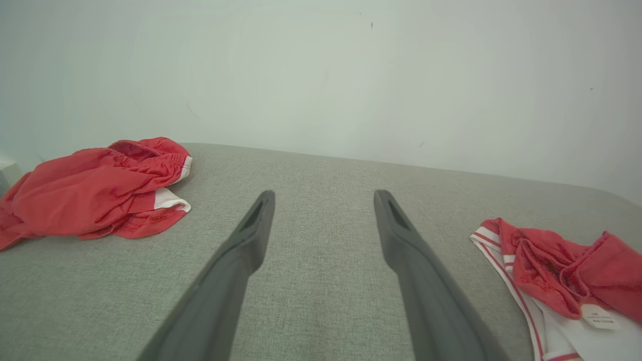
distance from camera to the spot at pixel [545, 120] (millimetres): 586
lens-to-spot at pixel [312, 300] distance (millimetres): 206
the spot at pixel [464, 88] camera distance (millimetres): 555
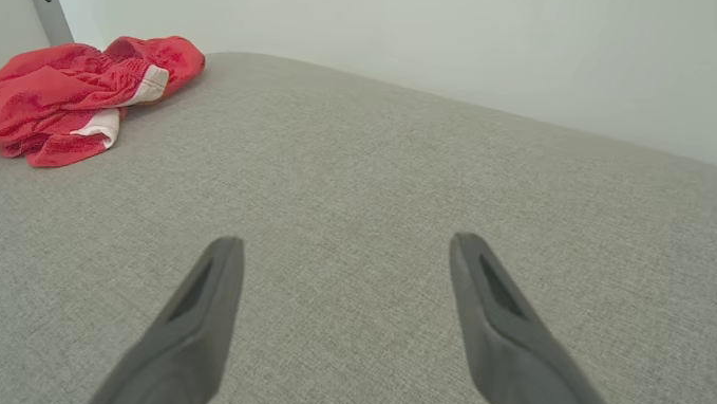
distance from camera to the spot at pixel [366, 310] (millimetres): 229
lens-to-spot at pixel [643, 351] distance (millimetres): 199
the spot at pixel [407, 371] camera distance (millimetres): 201
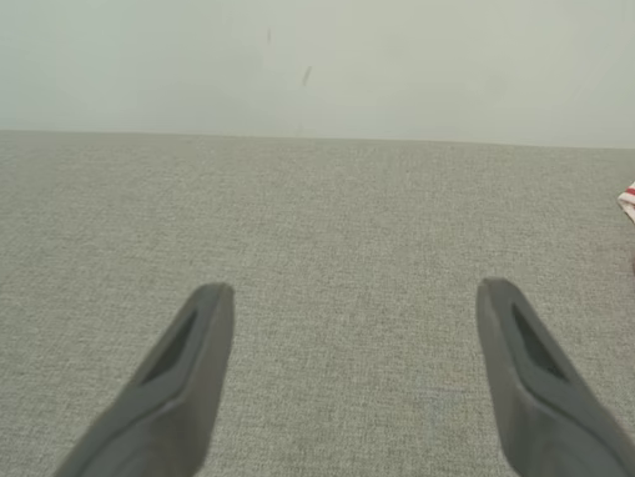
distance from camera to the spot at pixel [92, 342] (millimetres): 262
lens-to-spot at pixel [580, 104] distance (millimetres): 554
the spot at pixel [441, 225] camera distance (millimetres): 326
